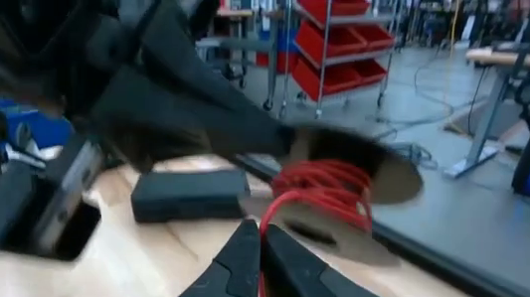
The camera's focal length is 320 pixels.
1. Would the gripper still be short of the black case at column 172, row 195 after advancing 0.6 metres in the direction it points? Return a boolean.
false
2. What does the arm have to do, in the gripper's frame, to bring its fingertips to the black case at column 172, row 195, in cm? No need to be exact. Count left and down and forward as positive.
(9, 11, 29)
